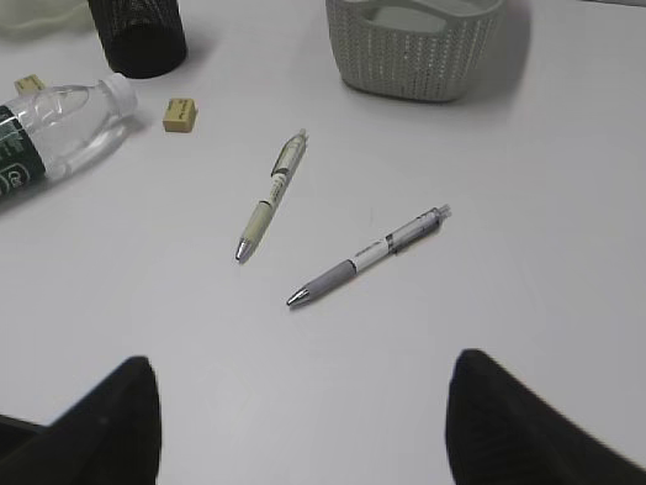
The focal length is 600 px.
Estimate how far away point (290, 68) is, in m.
0.567
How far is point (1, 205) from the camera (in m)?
0.468
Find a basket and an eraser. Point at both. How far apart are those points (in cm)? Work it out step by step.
Basket: pixel (417, 49), depth ≈ 47.8 cm
Eraser: pixel (181, 110), depth ≈ 51.5 cm
Offset across the image ≈ 19.7 cm
Depth offset = 51.5 - 47.8 = 3.7 cm
Total distance = sqrt(offset across the image^2 + depth offset^2) = sqrt(19.7^2 + 3.7^2) = 20.0 cm
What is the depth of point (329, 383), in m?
0.365
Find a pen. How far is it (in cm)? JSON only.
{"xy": [417, 228], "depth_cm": 42.9}
